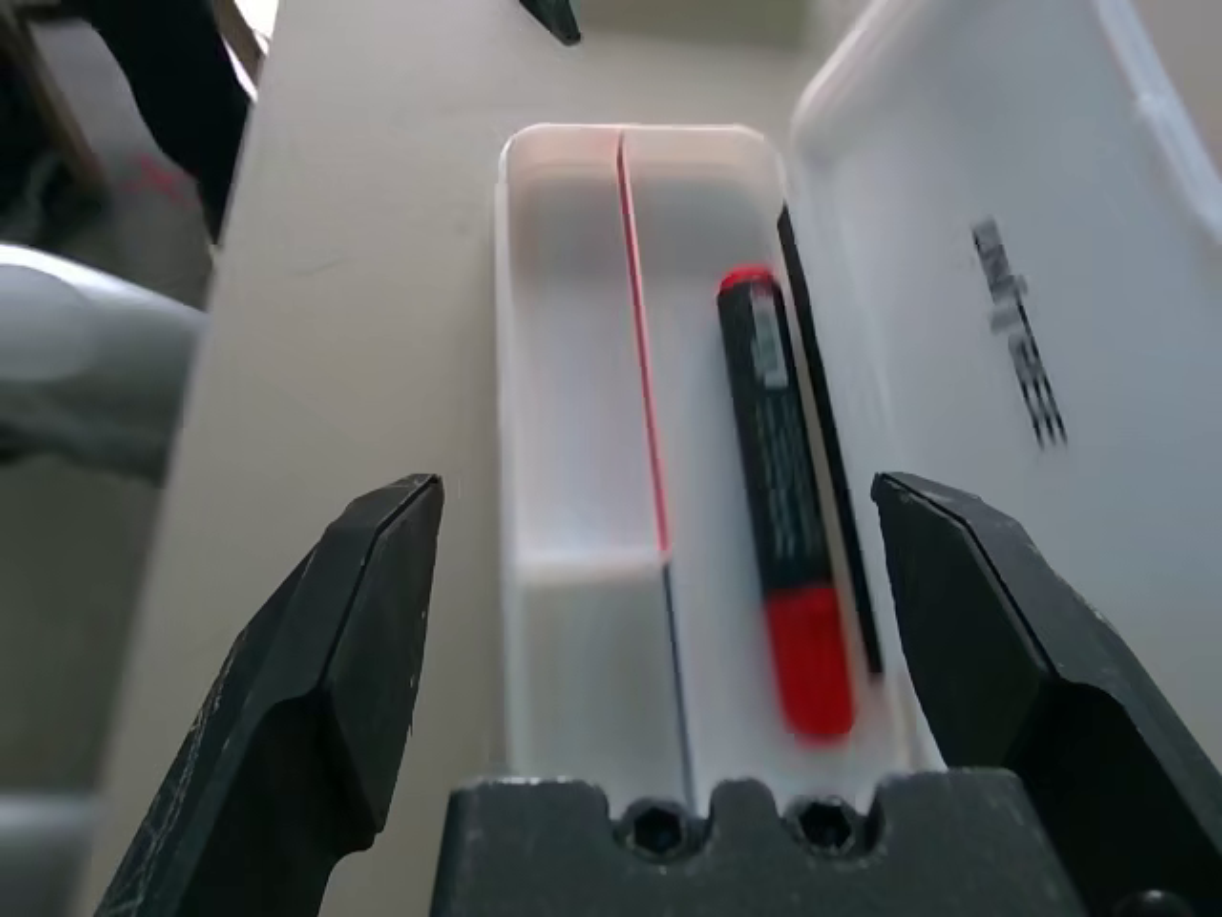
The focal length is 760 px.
1. Next: overall length of the red cap at x=804, y=616. Use centimeters. Return JSON.
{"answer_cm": 3.4}
2. will need to grip the red cap at x=804, y=616, how wide is it
Use centimeters. Return JSON.
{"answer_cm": 1.7}
3. How far does the camera sit from the red cap at x=804, y=616? Use centimeters. Return JSON.
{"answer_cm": 17.6}
